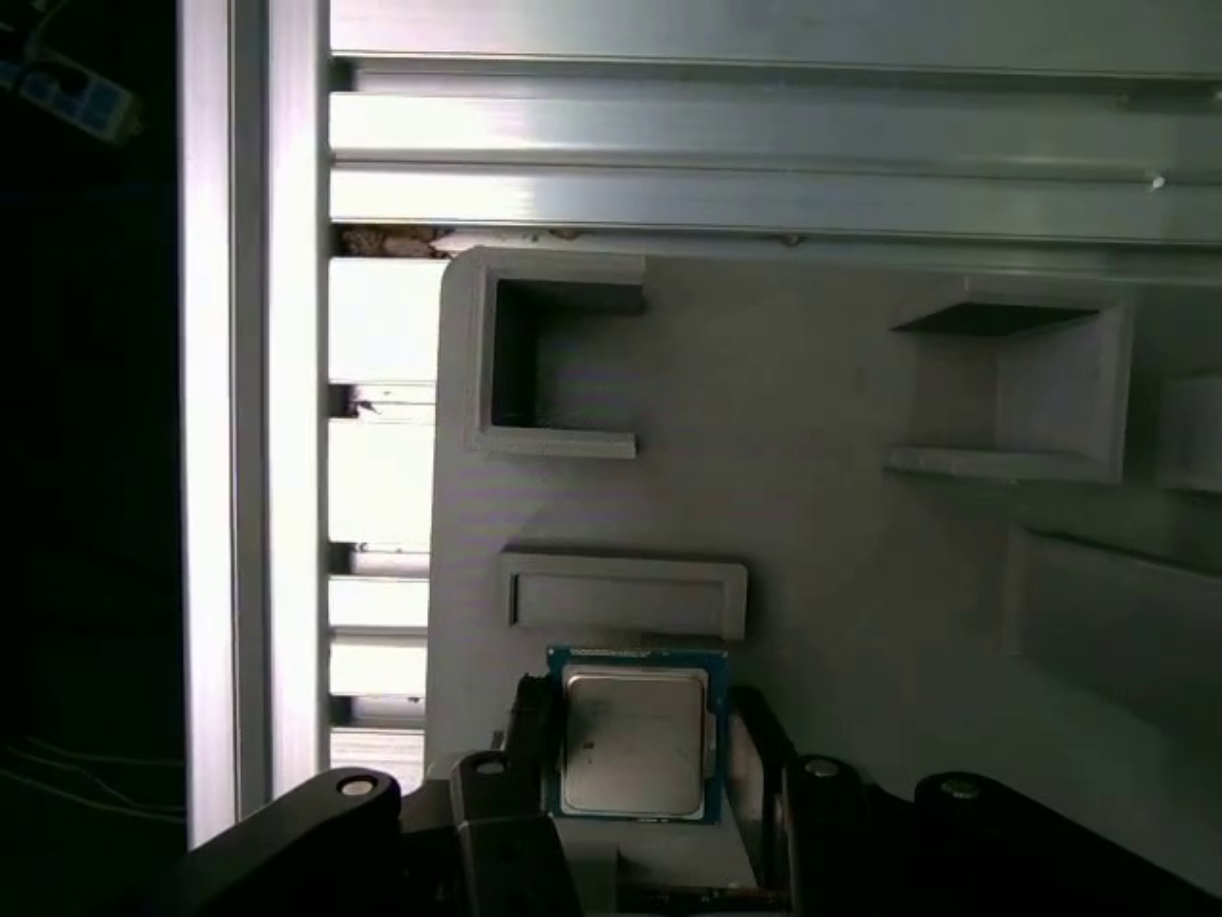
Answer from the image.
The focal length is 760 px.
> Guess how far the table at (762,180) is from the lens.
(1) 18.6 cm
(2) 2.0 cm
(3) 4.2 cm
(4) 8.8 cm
(1)
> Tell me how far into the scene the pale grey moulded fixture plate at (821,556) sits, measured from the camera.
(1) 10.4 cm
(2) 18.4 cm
(2)
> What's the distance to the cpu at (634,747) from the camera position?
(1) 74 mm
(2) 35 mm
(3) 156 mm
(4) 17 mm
(3)
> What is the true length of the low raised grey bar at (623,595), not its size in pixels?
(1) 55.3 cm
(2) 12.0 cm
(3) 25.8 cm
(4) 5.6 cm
(4)
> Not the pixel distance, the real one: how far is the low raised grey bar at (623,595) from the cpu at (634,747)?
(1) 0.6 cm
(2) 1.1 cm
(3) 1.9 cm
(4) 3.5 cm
(4)
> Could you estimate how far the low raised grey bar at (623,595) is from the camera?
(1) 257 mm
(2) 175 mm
(2)
